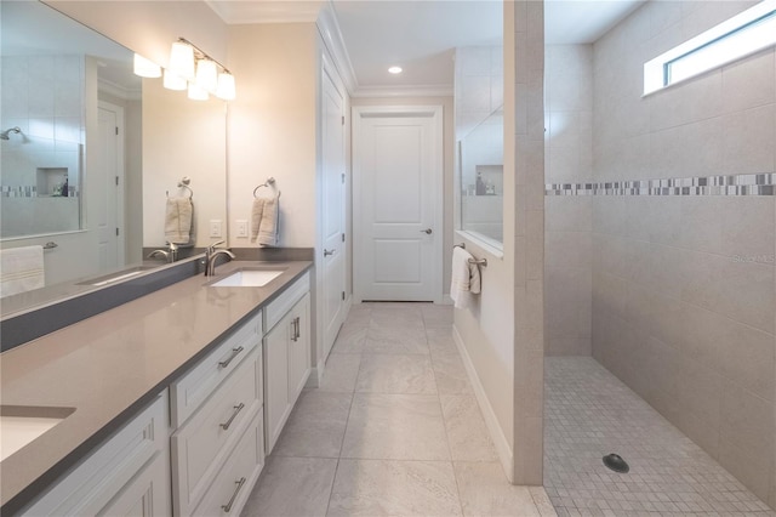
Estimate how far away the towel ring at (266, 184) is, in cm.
277.1
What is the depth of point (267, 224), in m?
2.666
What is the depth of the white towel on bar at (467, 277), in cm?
259.8
